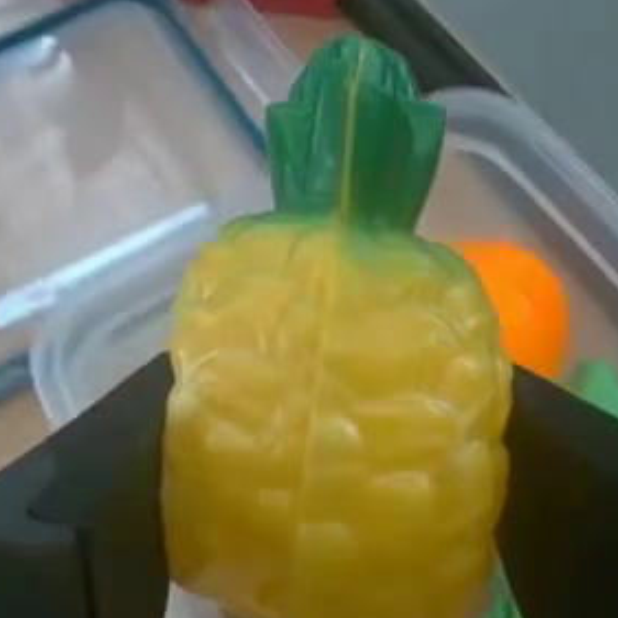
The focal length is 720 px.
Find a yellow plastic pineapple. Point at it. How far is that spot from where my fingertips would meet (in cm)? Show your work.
Where the fingertips would meet: at (319, 404), depth: about 10.9 cm
Yellow plastic pineapple: at (333, 493), depth: about 7.8 cm
Ahead = object depth - fingertip depth = 7.8 - 10.9 = -3.1 cm
Right of the fingertips: about -0.1 cm
Down from the fingertips: about 0.5 cm
Total distance = sqrt(ahead^2 + right^2 + down^2) = sqrt((-3.1)^2 + (-0.1)^2 + 0.5^2) = 3.1 cm
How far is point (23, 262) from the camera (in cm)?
28.8
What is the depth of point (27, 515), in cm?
6.1
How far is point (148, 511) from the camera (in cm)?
8.2
